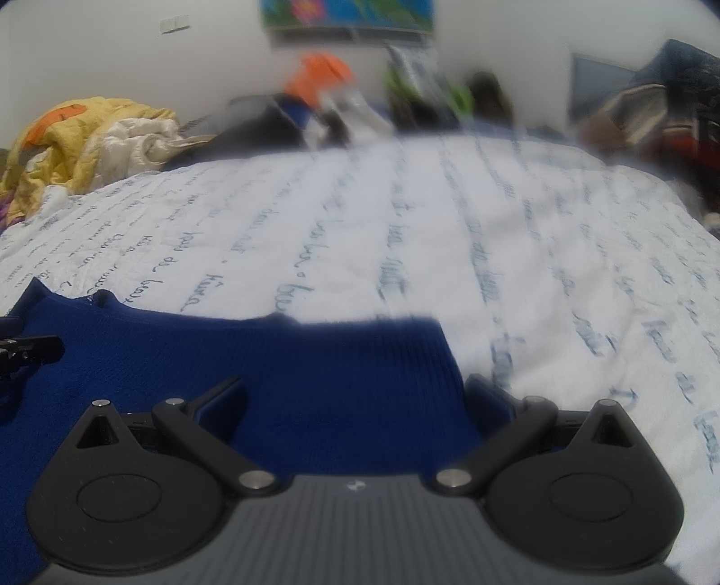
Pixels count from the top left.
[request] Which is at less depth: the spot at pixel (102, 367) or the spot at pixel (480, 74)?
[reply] the spot at pixel (102, 367)
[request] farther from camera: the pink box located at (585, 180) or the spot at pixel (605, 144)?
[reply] I can't spot any pink box.
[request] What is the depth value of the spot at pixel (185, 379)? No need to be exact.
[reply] 0.14 m
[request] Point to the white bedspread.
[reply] (450, 225)
